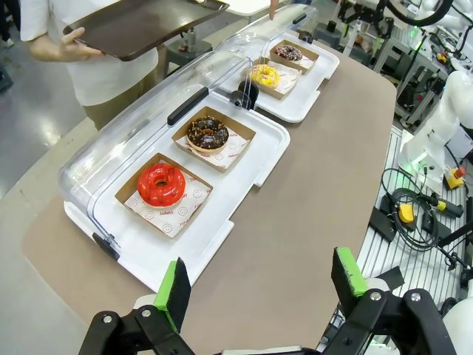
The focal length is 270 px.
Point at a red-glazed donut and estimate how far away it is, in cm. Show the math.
Position in the image: (161, 183)
Edge pixels: (137, 185), (185, 185)
Apparent span = 185 - 137 = 48 px
Actual span: about 9.1 cm
Depth = focal length * actual span / apparent span = 270 * 9.1 / 48 = 51.2 cm
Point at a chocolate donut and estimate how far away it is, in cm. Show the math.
Position in the image: (208, 134)
Edge pixels: (188, 125), (225, 143)
Apparent span = sqrt((225 - 188)^2 + (143 - 125)^2) = 41 px
Actual span: about 9.0 cm
Depth = focal length * actual span / apparent span = 270 * 9.0 / 41 = 59.3 cm
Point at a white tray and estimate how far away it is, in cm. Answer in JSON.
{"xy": [146, 251], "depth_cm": 45.2}
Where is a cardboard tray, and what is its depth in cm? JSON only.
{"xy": [245, 132], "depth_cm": 60.7}
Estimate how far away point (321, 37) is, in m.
2.254
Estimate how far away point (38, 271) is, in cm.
39.8
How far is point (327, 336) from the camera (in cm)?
51.1
